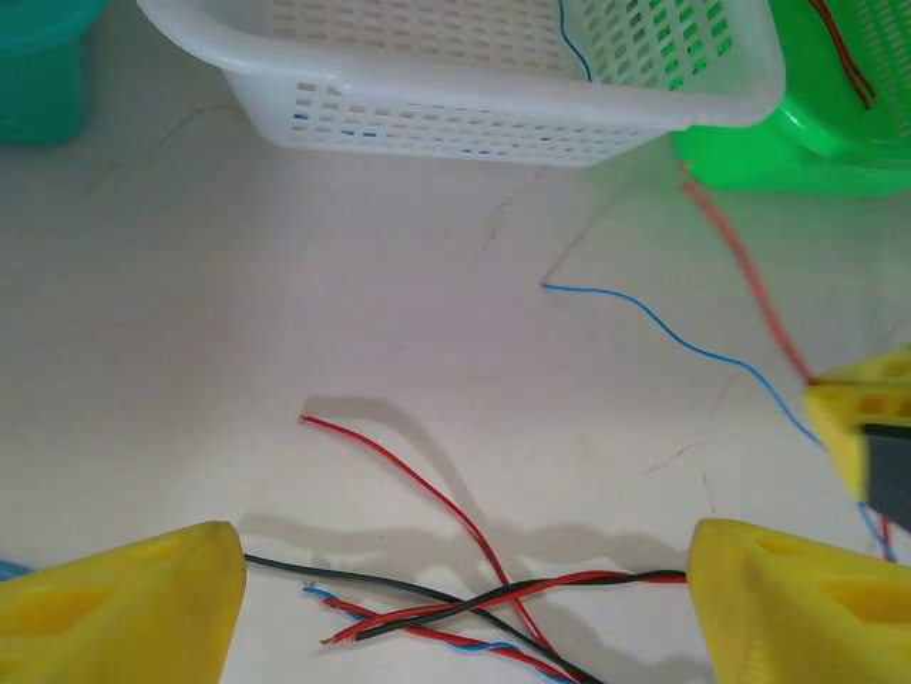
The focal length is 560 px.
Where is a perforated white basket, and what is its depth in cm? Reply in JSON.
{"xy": [478, 79], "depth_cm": 19.4}
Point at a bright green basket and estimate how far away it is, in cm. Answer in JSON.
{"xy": [820, 143], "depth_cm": 26.4}
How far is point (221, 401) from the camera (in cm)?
23.9
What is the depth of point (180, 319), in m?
0.243
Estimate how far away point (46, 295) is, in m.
0.229
